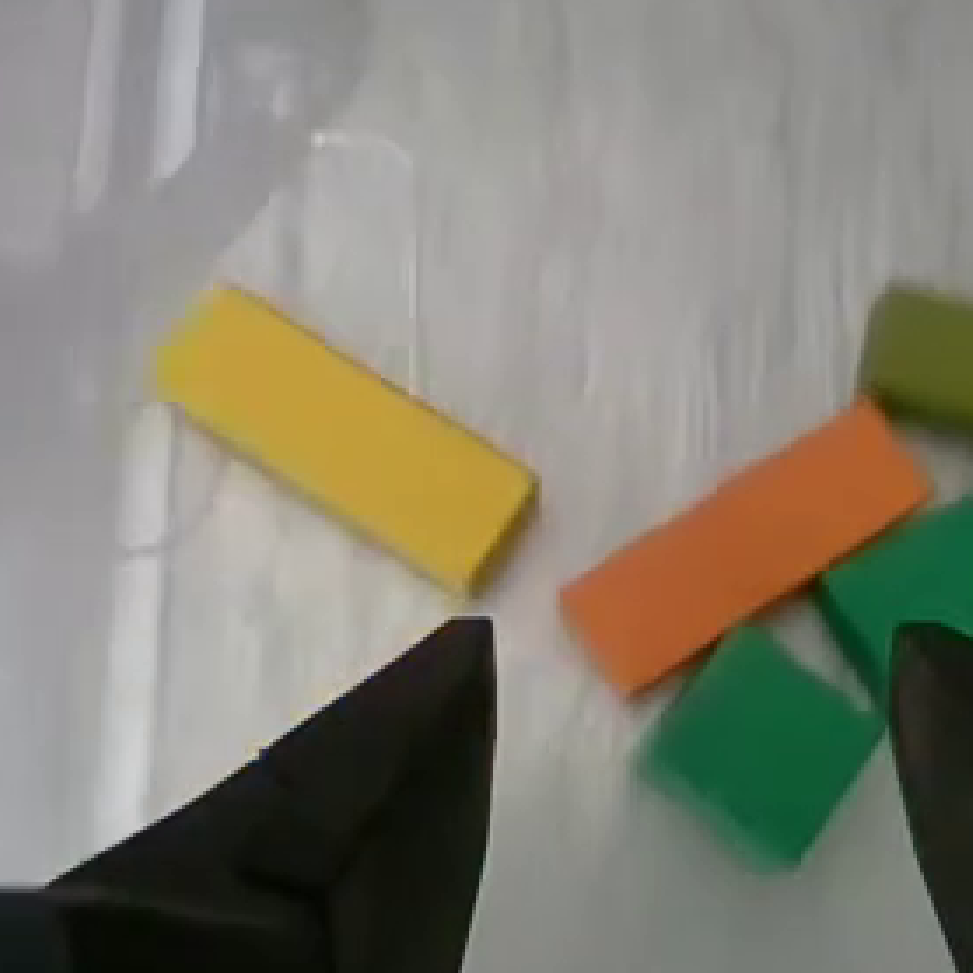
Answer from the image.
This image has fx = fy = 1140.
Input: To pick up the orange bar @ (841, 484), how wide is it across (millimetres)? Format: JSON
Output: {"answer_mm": 23}
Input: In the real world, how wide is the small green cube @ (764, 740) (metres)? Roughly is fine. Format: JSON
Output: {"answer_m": 0.03}
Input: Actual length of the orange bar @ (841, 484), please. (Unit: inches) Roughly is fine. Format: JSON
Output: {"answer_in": 3}
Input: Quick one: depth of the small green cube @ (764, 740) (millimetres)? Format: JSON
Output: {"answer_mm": 192}
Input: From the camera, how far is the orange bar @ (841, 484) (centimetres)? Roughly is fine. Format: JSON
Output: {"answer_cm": 22}
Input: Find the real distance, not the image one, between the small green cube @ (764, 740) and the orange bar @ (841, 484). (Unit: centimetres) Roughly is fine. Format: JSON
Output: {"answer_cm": 5}
